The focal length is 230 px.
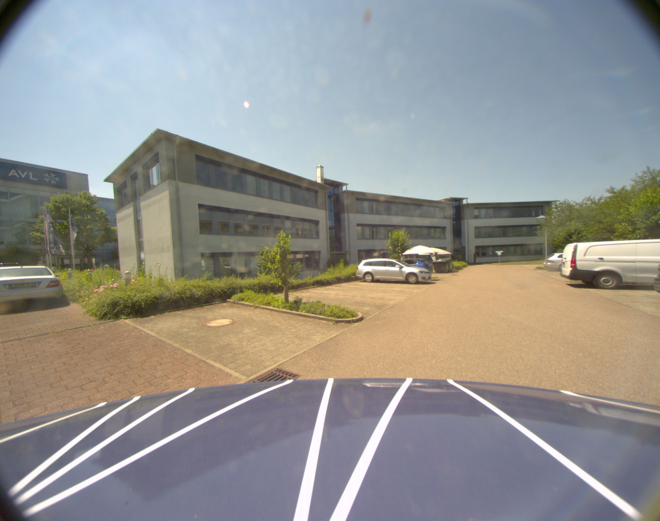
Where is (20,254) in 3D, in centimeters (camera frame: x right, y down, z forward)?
(-3708, -105, 2762)

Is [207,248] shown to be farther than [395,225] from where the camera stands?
No

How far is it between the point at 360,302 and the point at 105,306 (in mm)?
7460

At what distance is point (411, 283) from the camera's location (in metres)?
13.0

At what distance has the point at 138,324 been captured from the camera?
6063 millimetres

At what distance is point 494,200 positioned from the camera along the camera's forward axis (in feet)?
123

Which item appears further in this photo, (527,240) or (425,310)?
(527,240)

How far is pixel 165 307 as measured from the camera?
700cm

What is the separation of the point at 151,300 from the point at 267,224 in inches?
547

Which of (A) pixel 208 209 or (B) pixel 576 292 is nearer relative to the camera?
(B) pixel 576 292

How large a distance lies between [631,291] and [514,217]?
121ft

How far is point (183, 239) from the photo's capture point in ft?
47.0

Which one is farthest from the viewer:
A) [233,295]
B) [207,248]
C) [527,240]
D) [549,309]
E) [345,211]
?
[527,240]

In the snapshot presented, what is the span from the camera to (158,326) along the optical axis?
5949mm

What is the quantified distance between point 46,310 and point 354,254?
79.1 ft

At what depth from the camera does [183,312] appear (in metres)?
7.32

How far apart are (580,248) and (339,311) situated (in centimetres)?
1050

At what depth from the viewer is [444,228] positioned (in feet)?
121

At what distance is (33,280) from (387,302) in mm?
12147

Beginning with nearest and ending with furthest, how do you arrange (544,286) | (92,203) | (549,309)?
(549,309) < (544,286) < (92,203)

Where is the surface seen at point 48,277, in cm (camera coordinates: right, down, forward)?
(-985, 52, 808)

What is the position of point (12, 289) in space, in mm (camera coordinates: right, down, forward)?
(-9976, 826, 7249)

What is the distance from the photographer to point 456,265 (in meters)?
24.1
